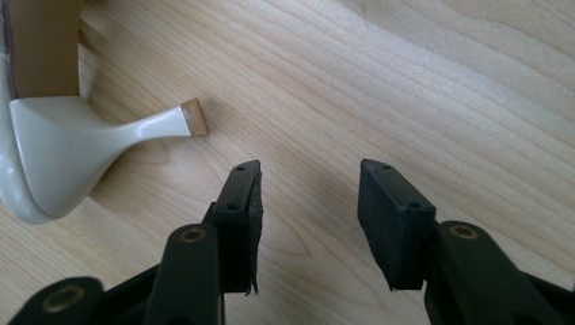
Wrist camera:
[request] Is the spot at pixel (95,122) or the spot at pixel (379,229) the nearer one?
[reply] The spot at pixel (379,229) is the nearer one.
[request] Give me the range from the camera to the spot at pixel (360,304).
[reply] The depth is 12.9 cm.
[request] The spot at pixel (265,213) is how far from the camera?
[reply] About 13.1 cm.
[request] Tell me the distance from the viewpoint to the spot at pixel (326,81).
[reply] Its depth is about 12.8 cm.
